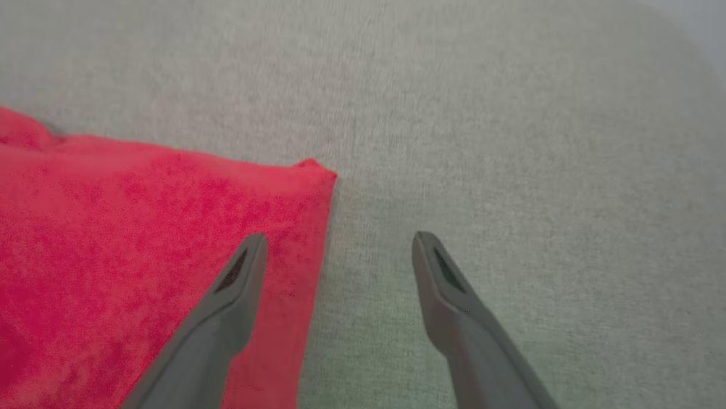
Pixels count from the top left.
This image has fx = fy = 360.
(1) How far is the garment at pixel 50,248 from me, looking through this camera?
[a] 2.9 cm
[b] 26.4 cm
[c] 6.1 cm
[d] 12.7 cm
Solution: [d]
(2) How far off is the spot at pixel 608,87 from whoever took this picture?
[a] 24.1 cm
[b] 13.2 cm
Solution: [a]
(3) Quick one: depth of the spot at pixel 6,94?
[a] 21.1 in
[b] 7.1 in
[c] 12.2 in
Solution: [b]
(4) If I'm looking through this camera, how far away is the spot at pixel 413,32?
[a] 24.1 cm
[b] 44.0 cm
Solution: [a]
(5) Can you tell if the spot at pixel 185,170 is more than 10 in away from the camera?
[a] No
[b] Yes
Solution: [a]
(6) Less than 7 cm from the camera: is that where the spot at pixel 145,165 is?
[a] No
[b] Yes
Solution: [a]
